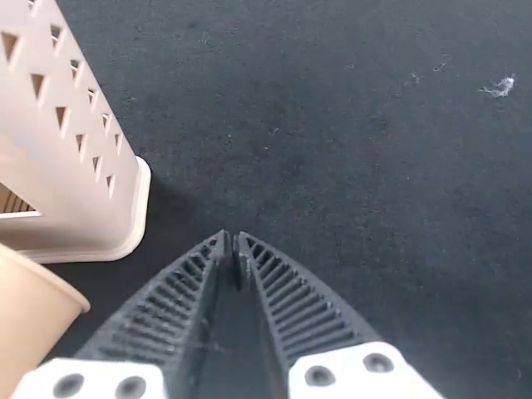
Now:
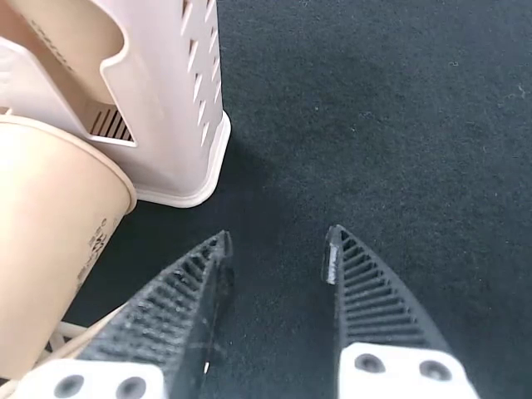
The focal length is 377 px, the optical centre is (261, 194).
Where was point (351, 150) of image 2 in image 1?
[268, 168]
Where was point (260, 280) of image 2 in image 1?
hidden
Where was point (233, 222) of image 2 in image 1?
[165, 262]
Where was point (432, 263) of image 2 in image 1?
[360, 257]
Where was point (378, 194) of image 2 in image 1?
[300, 203]
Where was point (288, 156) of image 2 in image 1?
[210, 186]
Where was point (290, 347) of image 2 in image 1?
[238, 372]
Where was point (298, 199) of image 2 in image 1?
[225, 225]
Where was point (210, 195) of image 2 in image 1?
[140, 241]
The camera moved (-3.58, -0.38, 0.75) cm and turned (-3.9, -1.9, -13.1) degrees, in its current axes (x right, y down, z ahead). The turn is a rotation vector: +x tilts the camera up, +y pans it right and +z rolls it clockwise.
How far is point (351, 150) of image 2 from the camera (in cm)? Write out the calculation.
Same point in image 1: (268, 168)
Lens distortion: small
Without the rotation = (268, 168) rotated by (3.9, 1.9, 13.1) degrees = (289, 146)
Parallax in x = 289 − 351 = -62 px
Pixels from centre = 289 − 261 = 28 px
Depth = (focal length × move right − pixels from centre × move ahead) / parallax = (377 × (-3.58) − 28 × 0.75) / (-62) = (-1349.66 − 21) / (-62) = -1370.66 / (-62) = 22.1 cm
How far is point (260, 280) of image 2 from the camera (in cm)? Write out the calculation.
Same point in image 1: hidden, so can't triangulate
Estimated depth ≈ 19.1 cm
